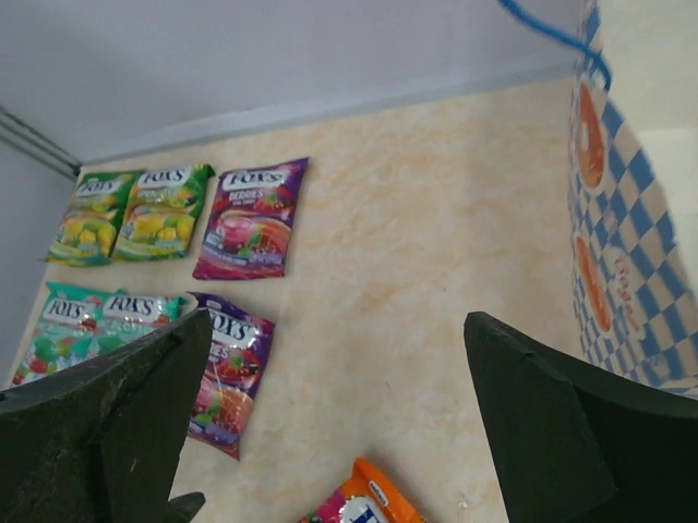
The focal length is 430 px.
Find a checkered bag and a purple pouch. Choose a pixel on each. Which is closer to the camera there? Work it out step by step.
Checkered bag: at (636, 309), depth: about 16.9 cm
Purple pouch: at (251, 220), depth: about 51.7 cm
Depths: 16.9 < 51.7
Answer: checkered bag
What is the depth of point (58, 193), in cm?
76.4
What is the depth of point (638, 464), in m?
0.06
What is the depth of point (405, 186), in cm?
49.2
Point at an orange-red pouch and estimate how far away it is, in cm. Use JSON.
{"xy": [366, 500], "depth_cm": 36.6}
